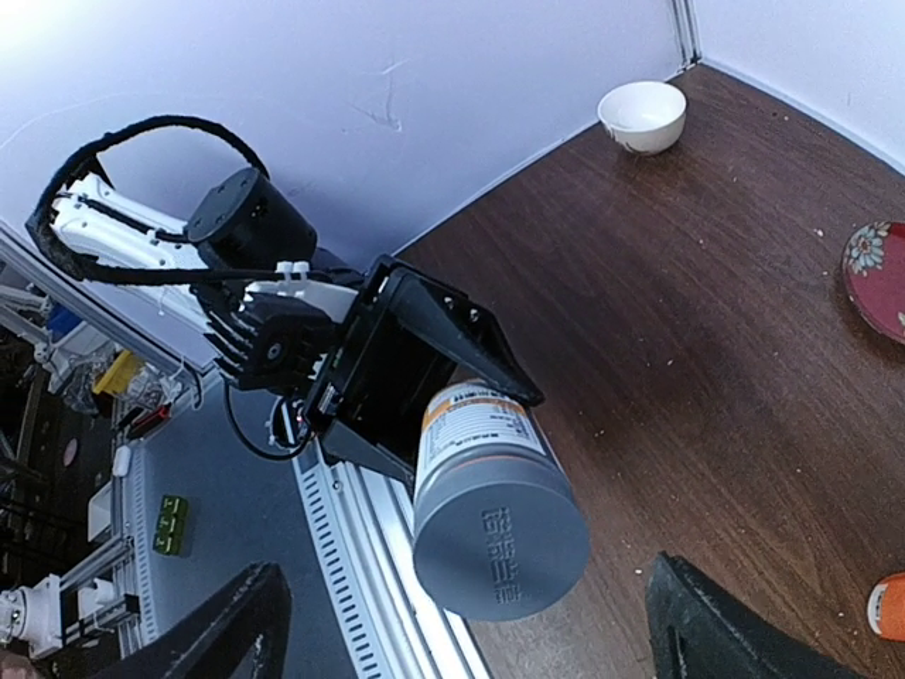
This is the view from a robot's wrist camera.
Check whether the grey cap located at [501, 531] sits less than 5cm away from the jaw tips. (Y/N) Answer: Y
